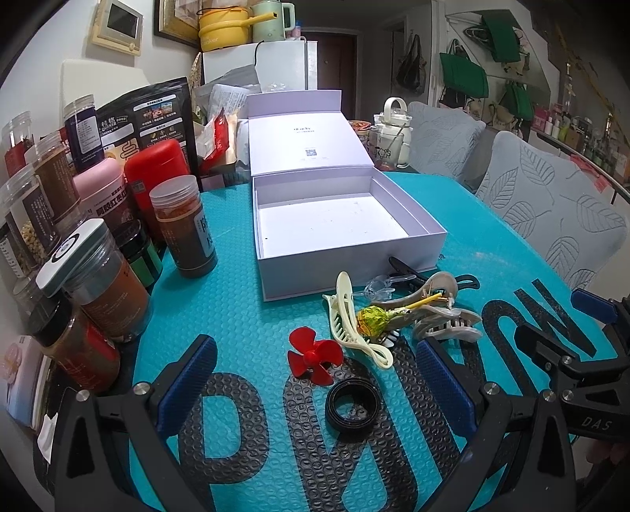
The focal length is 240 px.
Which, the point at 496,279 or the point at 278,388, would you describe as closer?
the point at 278,388

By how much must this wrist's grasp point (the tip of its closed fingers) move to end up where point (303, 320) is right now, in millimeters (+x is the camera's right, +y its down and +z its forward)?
(-10, 19, 109)

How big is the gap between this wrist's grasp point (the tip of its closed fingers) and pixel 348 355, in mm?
96

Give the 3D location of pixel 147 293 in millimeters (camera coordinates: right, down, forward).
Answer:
(-201, 32, 241)

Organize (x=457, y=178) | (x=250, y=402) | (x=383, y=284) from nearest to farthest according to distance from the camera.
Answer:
(x=250, y=402)
(x=383, y=284)
(x=457, y=178)

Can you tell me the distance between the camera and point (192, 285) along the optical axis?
27.3 centimetres

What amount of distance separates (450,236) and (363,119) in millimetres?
3625

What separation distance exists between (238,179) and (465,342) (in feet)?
1.575

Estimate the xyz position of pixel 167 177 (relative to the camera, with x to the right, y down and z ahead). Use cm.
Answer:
(-21.1, -12.9, 28.6)

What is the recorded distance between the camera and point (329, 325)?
0.769 ft

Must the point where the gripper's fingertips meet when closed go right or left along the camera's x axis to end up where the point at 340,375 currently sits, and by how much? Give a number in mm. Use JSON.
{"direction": "right", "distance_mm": 23}

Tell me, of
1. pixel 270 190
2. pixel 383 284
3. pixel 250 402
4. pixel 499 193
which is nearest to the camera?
pixel 250 402

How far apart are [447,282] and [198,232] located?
267mm

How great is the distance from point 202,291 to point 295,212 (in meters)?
0.198

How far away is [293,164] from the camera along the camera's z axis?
392mm

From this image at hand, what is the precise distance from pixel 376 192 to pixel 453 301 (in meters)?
0.285

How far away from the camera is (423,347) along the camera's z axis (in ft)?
0.324

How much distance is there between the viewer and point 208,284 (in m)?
0.275

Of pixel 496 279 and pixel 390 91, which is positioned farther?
pixel 390 91

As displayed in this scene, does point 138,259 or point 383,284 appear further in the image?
point 138,259

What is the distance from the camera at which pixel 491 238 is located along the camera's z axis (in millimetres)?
343

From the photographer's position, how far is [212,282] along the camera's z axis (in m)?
0.279

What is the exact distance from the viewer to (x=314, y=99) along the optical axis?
0.468 meters

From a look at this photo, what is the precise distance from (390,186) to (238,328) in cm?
31.5

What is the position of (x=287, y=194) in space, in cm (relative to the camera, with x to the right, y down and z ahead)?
(-4.6, -12.7, 41.0)

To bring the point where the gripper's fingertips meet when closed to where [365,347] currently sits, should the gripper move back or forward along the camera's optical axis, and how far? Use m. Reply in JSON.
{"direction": "forward", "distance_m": 0.048}

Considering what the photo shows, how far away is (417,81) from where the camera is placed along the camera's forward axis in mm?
1531
